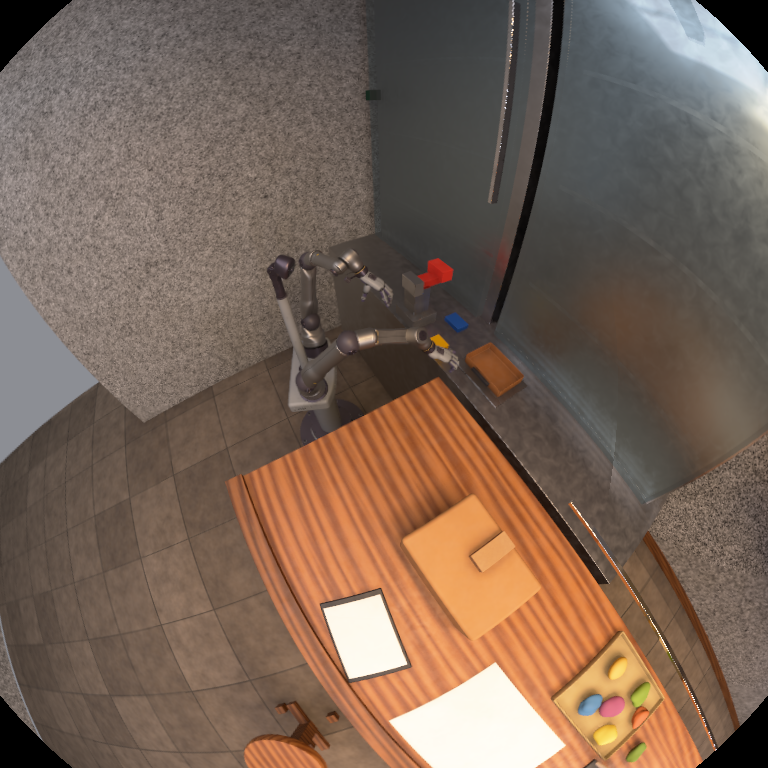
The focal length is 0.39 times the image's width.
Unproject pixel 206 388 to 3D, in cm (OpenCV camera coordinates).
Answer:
(-176.2, 4.5, 260.0)

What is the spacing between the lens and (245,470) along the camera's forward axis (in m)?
2.136

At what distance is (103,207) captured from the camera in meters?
1.017

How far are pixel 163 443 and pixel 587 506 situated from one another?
323.0 centimetres

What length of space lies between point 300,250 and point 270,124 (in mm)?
1046

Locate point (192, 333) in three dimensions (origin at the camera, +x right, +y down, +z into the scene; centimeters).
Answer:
(-159.8, -42.1, 211.0)

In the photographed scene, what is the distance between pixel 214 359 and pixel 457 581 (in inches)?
102.37

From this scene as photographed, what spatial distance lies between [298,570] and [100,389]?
3.860 meters

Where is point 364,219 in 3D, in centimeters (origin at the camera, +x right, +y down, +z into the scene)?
(-16.3, -137.4, 222.8)

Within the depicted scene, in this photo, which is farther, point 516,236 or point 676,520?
point 676,520

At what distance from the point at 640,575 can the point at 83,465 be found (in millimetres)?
5573

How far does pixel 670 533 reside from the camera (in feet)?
4.365

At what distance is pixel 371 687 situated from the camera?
2.021 ft

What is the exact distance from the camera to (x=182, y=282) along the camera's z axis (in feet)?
5.784

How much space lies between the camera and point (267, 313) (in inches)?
95.42

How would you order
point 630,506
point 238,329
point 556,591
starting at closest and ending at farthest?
point 556,591 → point 630,506 → point 238,329

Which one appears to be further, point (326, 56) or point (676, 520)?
point (676, 520)

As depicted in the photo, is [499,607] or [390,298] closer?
[499,607]

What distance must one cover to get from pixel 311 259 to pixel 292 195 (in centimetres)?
95.0

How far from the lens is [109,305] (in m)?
1.473

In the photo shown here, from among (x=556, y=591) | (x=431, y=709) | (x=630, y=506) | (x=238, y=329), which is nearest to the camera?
(x=431, y=709)

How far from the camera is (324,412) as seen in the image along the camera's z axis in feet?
6.329

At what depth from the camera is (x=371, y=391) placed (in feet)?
8.355
